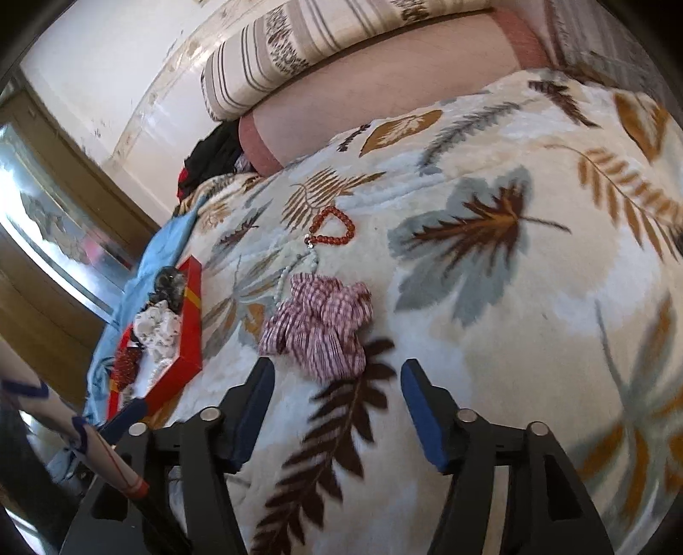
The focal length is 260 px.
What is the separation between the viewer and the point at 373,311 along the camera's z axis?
0.183 meters

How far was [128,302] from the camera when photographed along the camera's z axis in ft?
1.776

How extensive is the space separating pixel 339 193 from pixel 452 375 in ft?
0.830

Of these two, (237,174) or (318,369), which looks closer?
(318,369)

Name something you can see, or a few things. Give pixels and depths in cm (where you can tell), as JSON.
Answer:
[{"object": "red bracelet", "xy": [333, 233]}, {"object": "checked scrunchie", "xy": [320, 325], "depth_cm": 16.7}]

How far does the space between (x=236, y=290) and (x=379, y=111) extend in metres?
0.453

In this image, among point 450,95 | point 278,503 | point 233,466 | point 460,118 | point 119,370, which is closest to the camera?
point 233,466

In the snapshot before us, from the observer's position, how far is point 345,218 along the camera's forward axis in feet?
0.858

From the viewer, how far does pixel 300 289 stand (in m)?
0.194

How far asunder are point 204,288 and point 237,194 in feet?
1.135

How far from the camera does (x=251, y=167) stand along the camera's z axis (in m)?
0.674

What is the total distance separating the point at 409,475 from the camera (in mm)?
106

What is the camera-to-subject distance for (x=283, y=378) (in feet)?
0.624

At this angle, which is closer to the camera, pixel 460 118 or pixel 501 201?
pixel 501 201

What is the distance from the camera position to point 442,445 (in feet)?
0.212

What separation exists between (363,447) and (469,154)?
28.5 cm

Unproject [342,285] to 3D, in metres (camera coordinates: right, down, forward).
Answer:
(0.004, -0.007, 0.198)

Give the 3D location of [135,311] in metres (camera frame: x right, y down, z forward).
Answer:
(-0.486, 0.038, 0.495)
